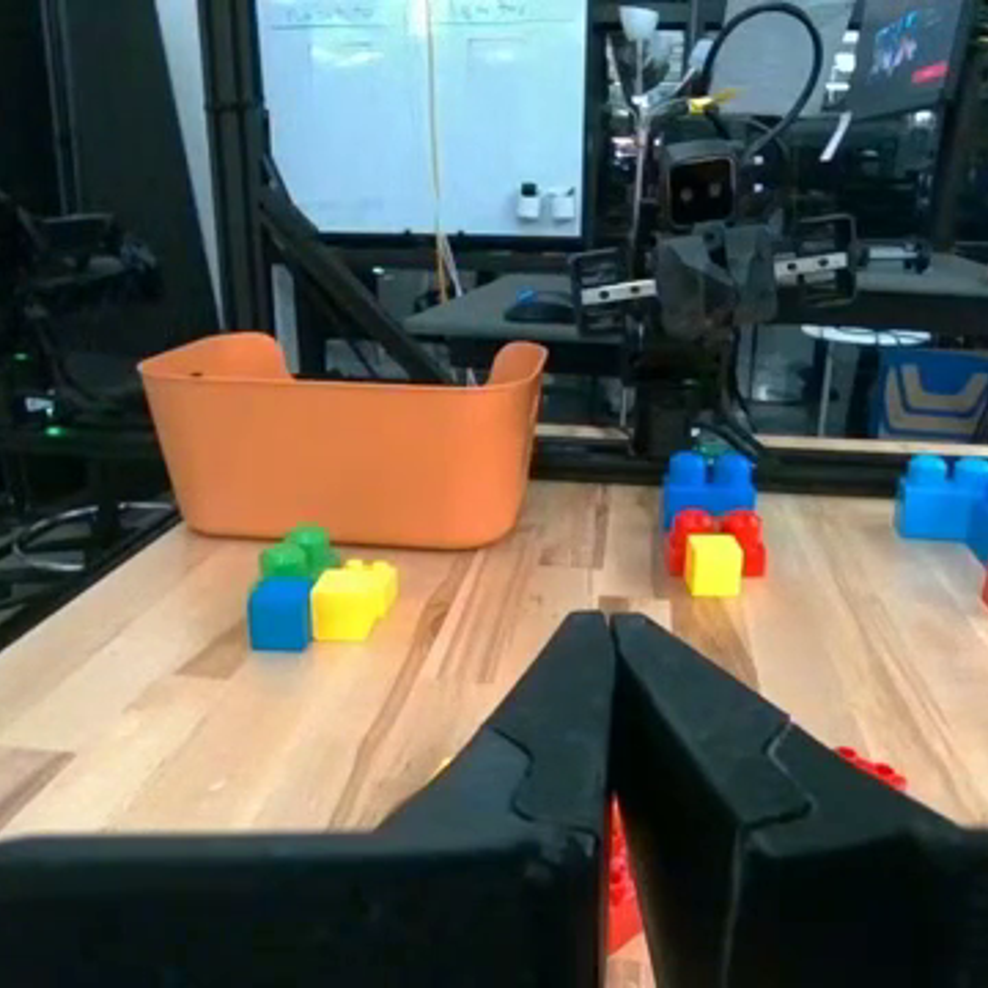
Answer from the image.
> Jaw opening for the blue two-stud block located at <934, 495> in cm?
5.3 cm.
